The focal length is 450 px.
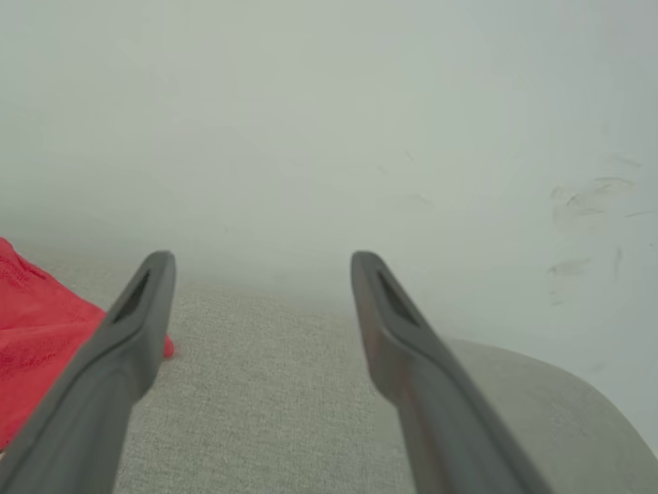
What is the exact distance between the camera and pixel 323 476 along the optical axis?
27.9 centimetres

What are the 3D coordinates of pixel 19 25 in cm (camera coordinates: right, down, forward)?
(-36.5, -26.5, 46.4)

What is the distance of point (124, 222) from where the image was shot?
0.59m

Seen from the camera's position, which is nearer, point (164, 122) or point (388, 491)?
point (388, 491)

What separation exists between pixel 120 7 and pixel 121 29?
0.02 meters

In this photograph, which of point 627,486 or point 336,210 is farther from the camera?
point 336,210

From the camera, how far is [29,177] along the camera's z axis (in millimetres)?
556

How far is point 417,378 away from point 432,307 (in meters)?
0.58

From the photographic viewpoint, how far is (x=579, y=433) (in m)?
0.39

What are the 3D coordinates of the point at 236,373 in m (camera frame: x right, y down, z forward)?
(-0.070, 0.097, 0.331)

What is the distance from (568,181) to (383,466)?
41.1 cm

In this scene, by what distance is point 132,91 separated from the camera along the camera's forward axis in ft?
1.64

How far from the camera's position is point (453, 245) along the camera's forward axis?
59.3 centimetres

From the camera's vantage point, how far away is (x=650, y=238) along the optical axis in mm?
583

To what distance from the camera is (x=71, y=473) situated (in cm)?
5.6

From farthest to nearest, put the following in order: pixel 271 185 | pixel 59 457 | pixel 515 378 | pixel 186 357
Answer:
pixel 271 185 → pixel 515 378 → pixel 186 357 → pixel 59 457

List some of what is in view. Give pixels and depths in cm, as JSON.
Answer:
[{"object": "pale wall", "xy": [259, 53], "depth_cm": 48.1}]

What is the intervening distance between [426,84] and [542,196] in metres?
0.20
